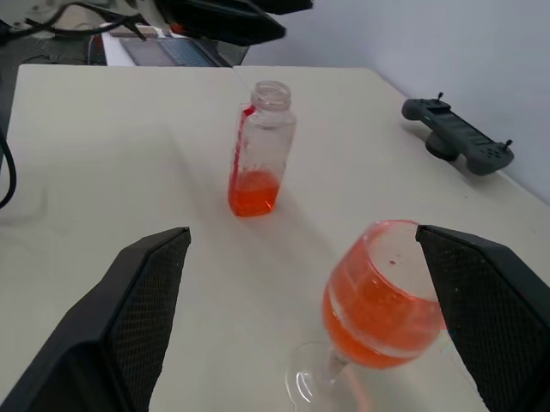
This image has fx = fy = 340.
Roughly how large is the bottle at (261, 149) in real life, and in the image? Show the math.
Physical size ≈ 15.6 cm
Edge pixels: (247, 217), (277, 81)
Apparent size = sqrt((277 - 247)^2 + (217 - 81)^2) = 139 px
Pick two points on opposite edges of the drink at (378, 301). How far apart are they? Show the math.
Physical size ≈ 7.2 cm
Edge pixels: (360, 237), (396, 364)
Apparent size = sqrt((396 - 360)^2 + (364 - 237)^2) = 132 px
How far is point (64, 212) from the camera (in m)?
0.353
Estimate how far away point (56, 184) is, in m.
0.378
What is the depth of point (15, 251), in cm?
30.9
